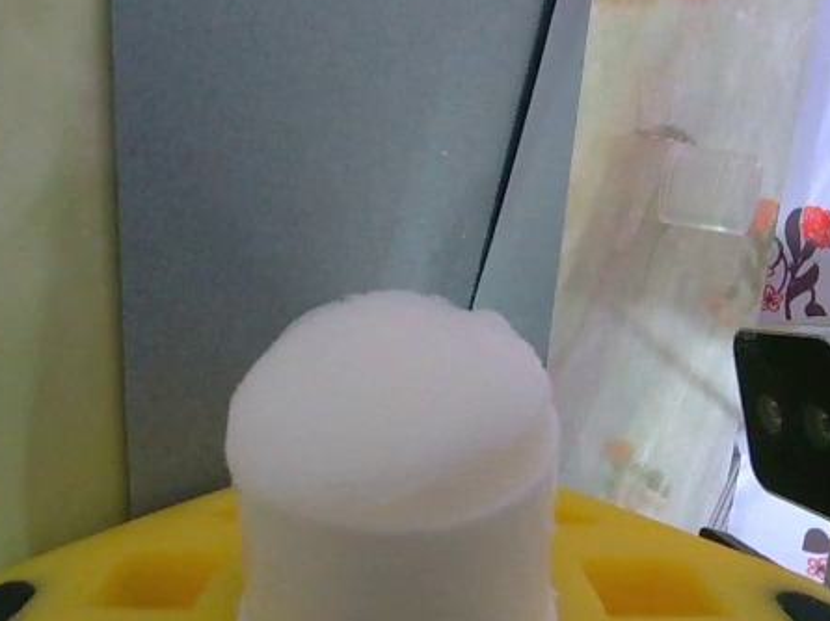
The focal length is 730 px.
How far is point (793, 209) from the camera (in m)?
0.510
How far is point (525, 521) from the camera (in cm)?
5.0
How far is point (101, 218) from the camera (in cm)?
6.8
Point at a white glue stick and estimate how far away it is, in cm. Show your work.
Location: (393, 471)
Edges: (233, 487), (553, 487)
Size in pixels = 553 − 233 = 320 px
Real size ≈ 2.3 cm
Distance = focal length × real size ÷ size in pixels = 730 × 2.3 ÷ 320 = 5.2 cm
